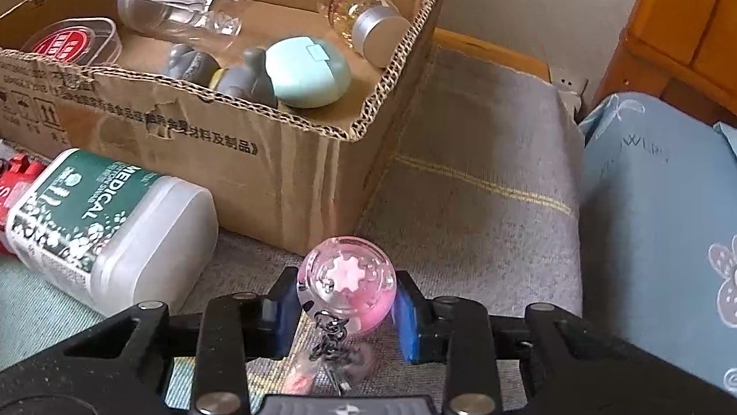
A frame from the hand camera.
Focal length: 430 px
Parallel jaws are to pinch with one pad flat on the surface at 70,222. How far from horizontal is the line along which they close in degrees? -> 89
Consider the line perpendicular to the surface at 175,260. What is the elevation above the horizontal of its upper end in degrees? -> 7
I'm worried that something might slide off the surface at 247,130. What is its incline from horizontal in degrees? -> 88
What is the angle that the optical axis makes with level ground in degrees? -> 48
